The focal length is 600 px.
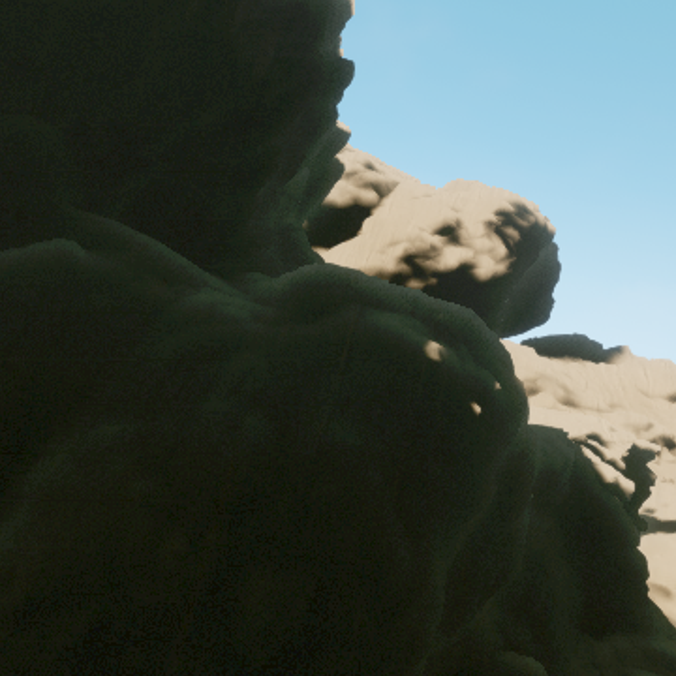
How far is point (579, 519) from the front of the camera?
107 ft

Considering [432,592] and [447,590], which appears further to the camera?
[447,590]

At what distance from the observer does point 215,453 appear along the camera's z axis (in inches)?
617

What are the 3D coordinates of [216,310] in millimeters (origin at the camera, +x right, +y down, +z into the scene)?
(-4274, -1025, 21115)

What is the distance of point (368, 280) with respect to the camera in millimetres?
24401

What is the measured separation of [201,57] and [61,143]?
8073 millimetres

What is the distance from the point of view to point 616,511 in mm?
33500

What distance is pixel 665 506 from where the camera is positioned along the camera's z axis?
60.1 meters

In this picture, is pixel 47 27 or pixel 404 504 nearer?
pixel 404 504

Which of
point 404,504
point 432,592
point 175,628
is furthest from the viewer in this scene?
point 404,504

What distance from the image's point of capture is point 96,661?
13490 mm

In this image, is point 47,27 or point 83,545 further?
point 47,27

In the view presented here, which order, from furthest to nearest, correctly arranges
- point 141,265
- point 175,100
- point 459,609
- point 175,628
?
point 175,100, point 141,265, point 459,609, point 175,628

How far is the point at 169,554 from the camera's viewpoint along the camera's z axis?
1430 centimetres

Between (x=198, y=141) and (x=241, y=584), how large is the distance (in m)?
21.3

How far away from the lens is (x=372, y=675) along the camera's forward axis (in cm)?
1408

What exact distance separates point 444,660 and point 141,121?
26.4 m

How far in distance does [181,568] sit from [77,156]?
19.2 meters

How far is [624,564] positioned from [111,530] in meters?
30.5

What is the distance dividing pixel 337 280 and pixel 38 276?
10.6 metres

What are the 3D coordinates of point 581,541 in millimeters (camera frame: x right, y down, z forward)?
(13272, 11010, 33565)

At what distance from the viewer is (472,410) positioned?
1800 cm

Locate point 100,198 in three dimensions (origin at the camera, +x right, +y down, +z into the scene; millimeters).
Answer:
(-10869, -6469, 27110)
